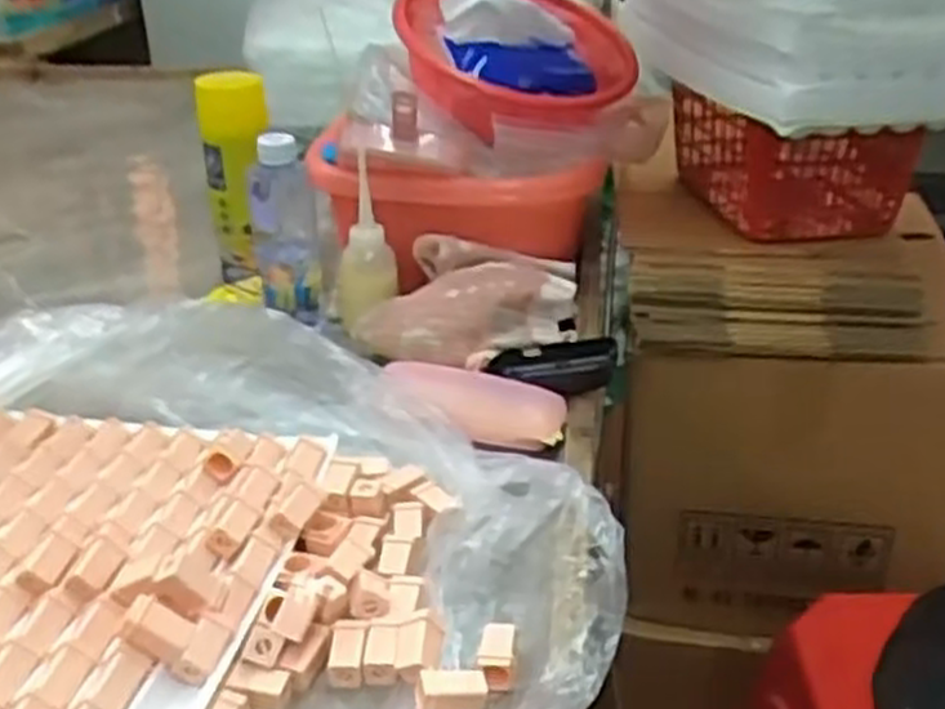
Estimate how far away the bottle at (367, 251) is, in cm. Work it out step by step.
Opposite edges: (359, 149), (359, 321)
Real size ~ 15.1 cm
Apparent size = 321 - 149 = 172 px
Focal length ~ 1030 px
Depth = focal length * real size / apparent size = 1030 * 15.1 / 172 = 90.4 cm
